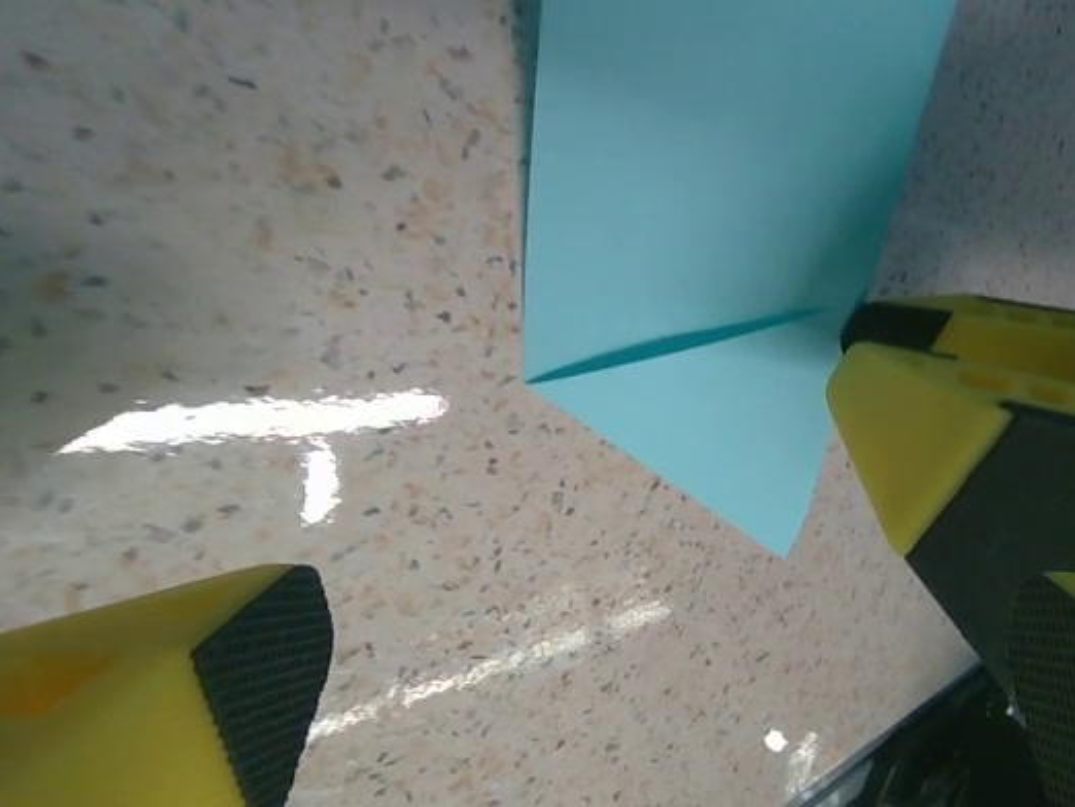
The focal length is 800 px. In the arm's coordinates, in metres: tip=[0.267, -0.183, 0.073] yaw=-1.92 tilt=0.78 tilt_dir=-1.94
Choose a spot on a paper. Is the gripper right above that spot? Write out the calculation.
Paper: pixel (719, 128)
Spot straight below the gripper: (400, 389)
Gap right in the picture ≈ 0.070 m
Gap up in the picture ≈ 0.032 m
Picture right, in the arm's axes = (cos(yaw), sin(yaw)) = (cos(-1.92), sin(-1.92)) = (-0.342, -0.940)
Picture up, in the arm's axes = (-sin(yaw), cos(yaw)) = (0.940, -0.342)
Move = gap right * picture right + gap up * picture up = 0.070 * (-0.342, -0.940) + 0.032 * (0.940, -0.342) = (0.006, -0.077) m
New position = tip + move = (0.267, -0.183) + (0.006, -0.077) = (0.273, -0.260) m
Distance to move = sqrt(0.006^2 + (-0.077)^2) = 0.077 m
Lined up (within 0.02 m)? 0.077 >= 0.02, so no
